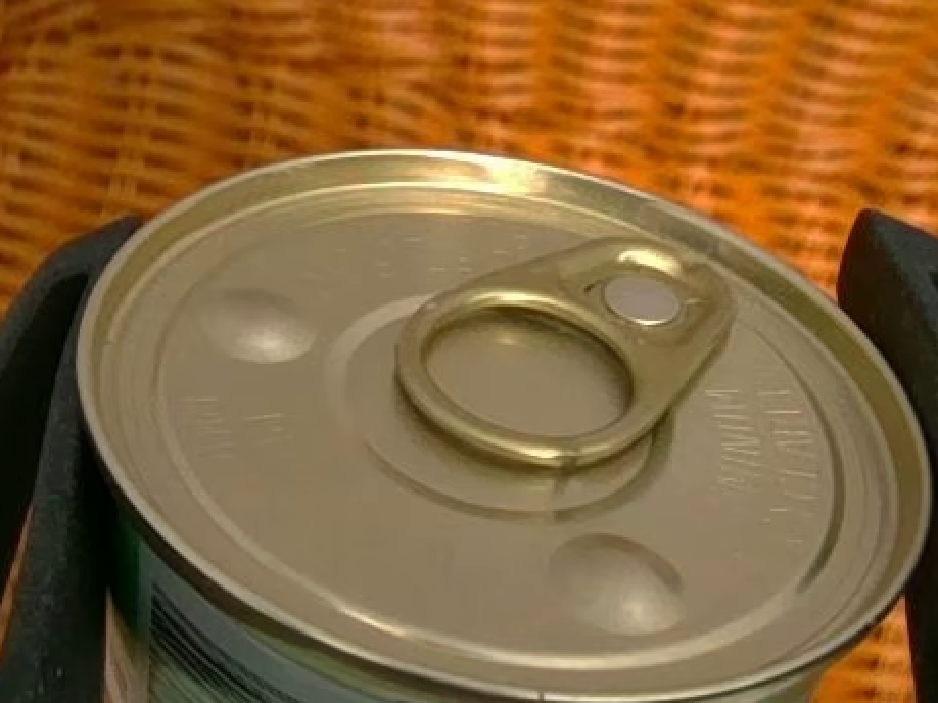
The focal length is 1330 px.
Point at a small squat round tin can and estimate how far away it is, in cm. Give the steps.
Location: (511, 450)
Edge pixels: (113, 591), (926, 505)
Span in the image = √((926 - 113)² + (591 - 505)²) = 818 px
Actual span ≈ 5.9 cm
Distance from the camera = focal length × actual span / span in the image = 1330 × 5.9 / 818 = 9.6 cm
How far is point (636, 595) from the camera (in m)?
0.09
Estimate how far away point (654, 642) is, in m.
0.08
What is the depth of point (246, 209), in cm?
11.0
